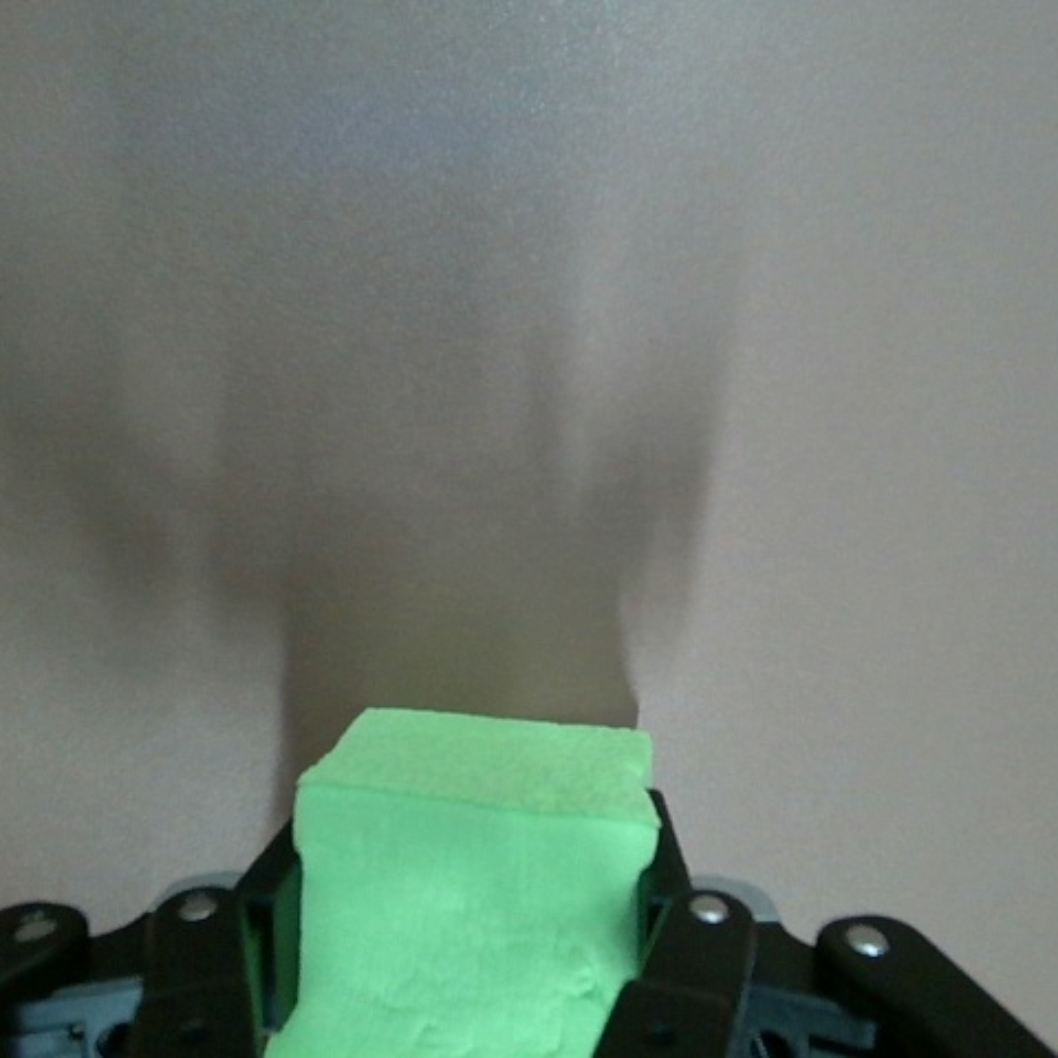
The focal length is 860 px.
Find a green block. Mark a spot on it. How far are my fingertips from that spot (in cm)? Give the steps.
Where the fingertips would meet: pixel (484, 861), depth ≈ 16.4 cm
Green block: pixel (474, 847), depth ≈ 12.8 cm
Ahead = object depth - fingertip depth = 12.8 - 16.4 = -3.6 cm
Right of the fingertips ≈ 0.1 cm
Down from the fingertips ≈ -1.6 cm
Total distance = √(ahead² + right² + down²) = √((-3.6)² + 0.1² + (-1.6)²) = 3.9 cm
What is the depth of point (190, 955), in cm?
10.2
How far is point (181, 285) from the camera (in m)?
0.156
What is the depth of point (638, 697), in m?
0.187
